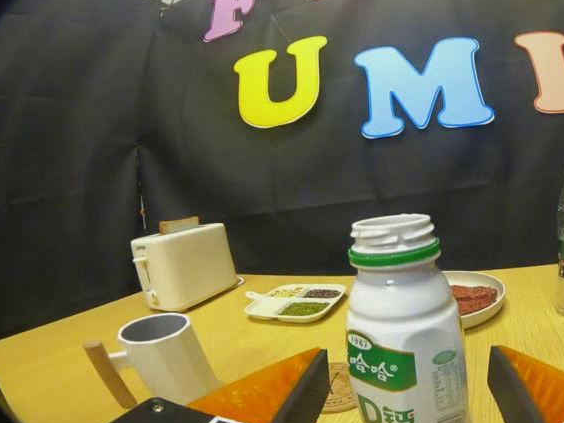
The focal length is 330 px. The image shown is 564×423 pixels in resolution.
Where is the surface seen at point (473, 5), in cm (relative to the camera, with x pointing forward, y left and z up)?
(44.9, -31.6, 48.7)

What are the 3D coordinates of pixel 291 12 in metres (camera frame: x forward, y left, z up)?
(0.671, 0.035, 0.547)

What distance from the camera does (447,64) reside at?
0.49 m

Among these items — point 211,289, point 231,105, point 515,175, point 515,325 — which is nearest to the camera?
point 515,325

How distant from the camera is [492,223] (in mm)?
476

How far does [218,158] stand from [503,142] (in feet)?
2.03

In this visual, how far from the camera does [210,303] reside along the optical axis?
550 mm

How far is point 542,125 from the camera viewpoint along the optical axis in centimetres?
41.0

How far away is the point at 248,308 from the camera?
45.9cm

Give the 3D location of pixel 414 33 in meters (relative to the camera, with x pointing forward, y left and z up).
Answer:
(0.519, -0.217, 0.407)

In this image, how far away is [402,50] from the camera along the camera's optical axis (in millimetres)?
535

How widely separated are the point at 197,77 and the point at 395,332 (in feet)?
3.01

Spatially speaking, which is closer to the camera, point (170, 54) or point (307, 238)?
point (307, 238)

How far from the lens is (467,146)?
1.601 ft

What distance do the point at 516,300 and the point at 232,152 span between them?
66.4cm

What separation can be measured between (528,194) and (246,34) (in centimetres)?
78.7

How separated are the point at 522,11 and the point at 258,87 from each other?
1.950 ft

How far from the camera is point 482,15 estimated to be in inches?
17.41

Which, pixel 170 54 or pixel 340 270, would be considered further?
pixel 170 54

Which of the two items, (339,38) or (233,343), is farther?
(339,38)

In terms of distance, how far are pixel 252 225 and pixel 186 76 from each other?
53.9 centimetres

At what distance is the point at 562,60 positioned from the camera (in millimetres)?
368

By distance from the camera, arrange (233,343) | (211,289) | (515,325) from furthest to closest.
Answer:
1. (211,289)
2. (233,343)
3. (515,325)
